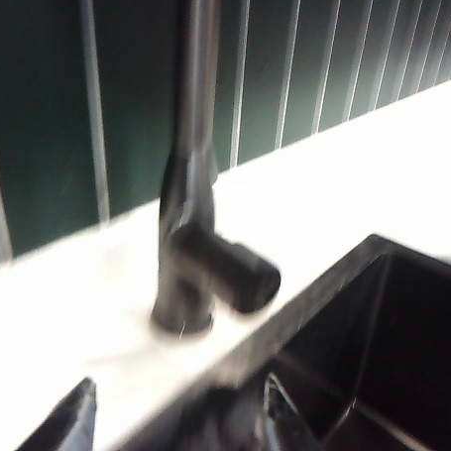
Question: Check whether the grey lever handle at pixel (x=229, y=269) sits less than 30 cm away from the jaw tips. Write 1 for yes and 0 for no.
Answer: 1

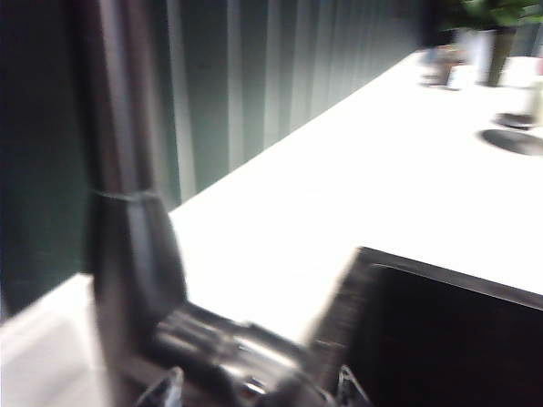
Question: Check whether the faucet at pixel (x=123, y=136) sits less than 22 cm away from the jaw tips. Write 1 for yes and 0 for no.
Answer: 1

